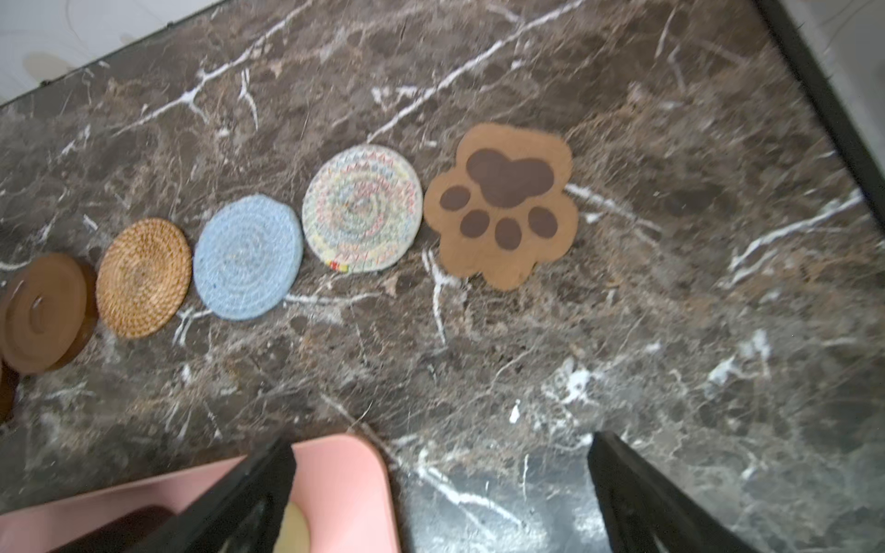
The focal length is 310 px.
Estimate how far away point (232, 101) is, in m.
0.315
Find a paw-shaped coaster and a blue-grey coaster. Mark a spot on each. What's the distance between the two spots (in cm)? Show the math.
Paw-shaped coaster: pixel (499, 210), depth: about 23.8 cm
Blue-grey coaster: pixel (250, 246), depth: about 27.4 cm
Difference across the image: about 21.5 cm
Depth difference = 27.4 - 23.8 = 3.6 cm
Distance = sqrt(difference across the image^2 + depth difference^2) = sqrt(21.5^2 + 3.6^2) = 21.8 cm
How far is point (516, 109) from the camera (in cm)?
25.5
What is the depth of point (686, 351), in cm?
20.5
